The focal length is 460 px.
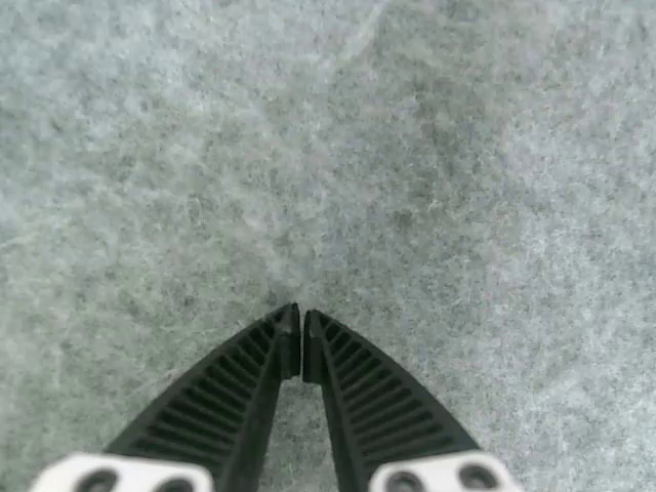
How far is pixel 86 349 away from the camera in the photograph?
118mm

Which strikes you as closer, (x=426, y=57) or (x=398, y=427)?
(x=398, y=427)

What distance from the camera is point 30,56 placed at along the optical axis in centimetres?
11.7

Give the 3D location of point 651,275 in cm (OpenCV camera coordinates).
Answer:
(11.3, 1.2, 16.0)

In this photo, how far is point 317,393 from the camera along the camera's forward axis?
0.129m

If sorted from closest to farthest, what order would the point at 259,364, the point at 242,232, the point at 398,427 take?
the point at 398,427
the point at 259,364
the point at 242,232

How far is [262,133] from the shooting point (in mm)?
130

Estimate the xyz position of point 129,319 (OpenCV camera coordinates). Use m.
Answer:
(-0.050, 0.021, 0.121)

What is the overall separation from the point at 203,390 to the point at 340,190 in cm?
6.7

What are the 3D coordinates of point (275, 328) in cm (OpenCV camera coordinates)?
(-1.1, 2.2, 11.3)

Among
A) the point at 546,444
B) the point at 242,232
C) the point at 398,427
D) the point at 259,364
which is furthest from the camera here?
the point at 546,444

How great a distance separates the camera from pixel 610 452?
15.3 cm

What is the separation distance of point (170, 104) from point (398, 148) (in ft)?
0.214

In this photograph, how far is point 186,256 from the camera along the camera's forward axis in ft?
0.408

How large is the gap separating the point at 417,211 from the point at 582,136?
6.4 cm

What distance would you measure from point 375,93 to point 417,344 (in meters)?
0.076

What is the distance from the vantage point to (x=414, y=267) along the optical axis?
14.0 cm

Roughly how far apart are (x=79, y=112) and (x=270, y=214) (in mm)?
55

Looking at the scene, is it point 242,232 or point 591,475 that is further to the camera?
point 591,475

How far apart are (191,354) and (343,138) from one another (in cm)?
7.3

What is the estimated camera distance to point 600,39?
15.7 cm

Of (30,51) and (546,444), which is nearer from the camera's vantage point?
(30,51)

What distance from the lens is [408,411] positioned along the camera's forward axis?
0.088m
